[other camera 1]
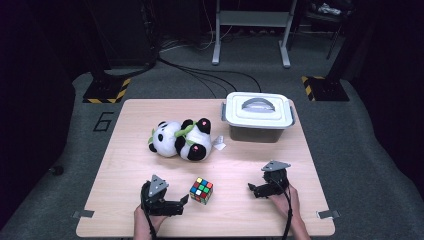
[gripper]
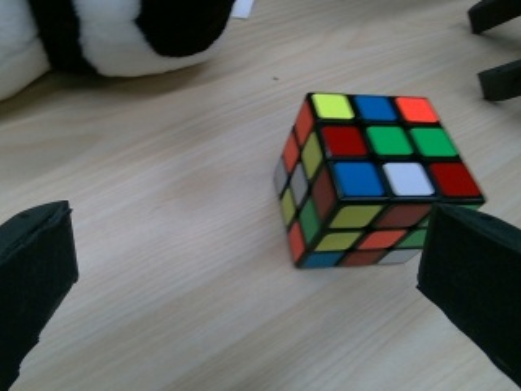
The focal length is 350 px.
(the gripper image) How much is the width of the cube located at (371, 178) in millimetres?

83 mm

